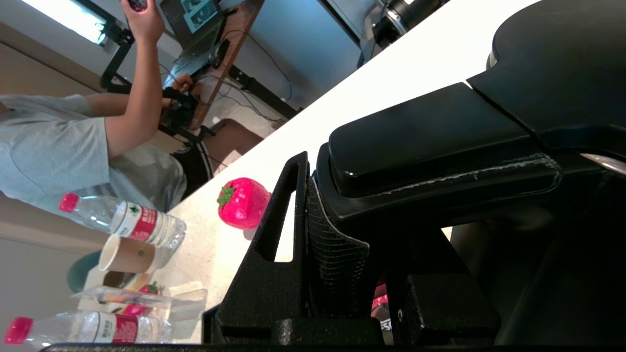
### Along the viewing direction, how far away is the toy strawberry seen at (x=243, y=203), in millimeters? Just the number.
436

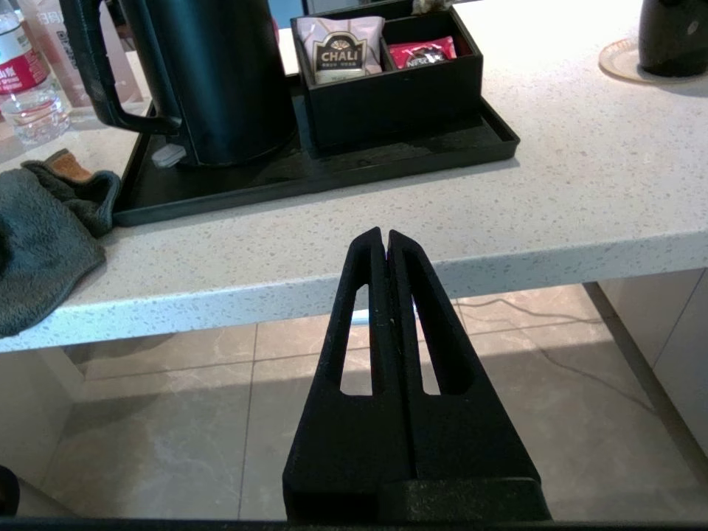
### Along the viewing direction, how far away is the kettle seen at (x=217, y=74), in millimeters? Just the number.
410

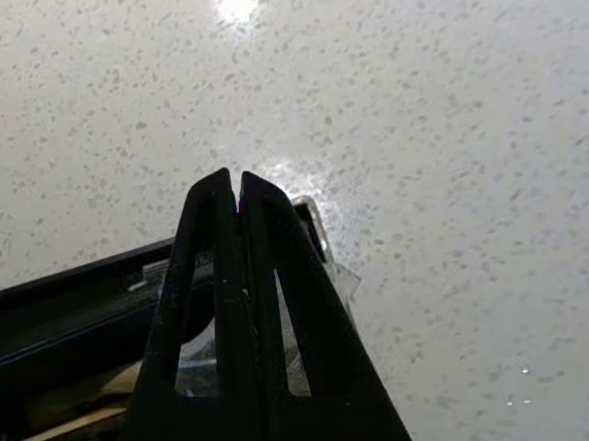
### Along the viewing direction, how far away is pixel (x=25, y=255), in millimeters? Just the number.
304

